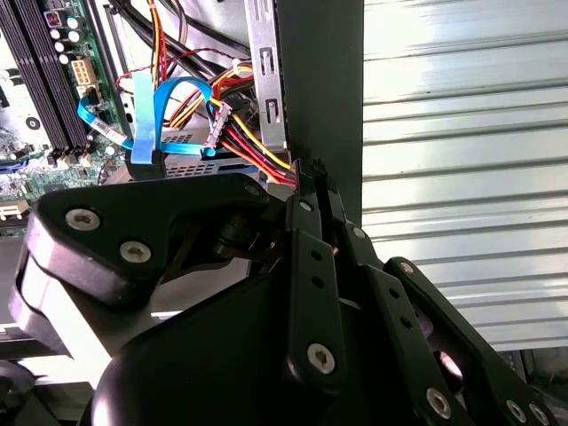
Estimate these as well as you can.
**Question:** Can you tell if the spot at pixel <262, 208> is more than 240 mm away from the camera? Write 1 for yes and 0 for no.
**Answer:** 0

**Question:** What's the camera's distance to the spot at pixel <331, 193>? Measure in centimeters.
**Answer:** Maybe 14.9 cm.

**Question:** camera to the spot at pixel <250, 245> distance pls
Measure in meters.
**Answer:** About 0.117 m from the camera.

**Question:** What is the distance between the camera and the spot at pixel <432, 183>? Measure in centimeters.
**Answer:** Somewhere near 37.5 cm.

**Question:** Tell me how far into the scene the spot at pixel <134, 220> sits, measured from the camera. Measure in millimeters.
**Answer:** Roughly 79 mm.

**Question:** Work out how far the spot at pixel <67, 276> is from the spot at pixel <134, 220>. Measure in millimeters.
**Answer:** ~17 mm

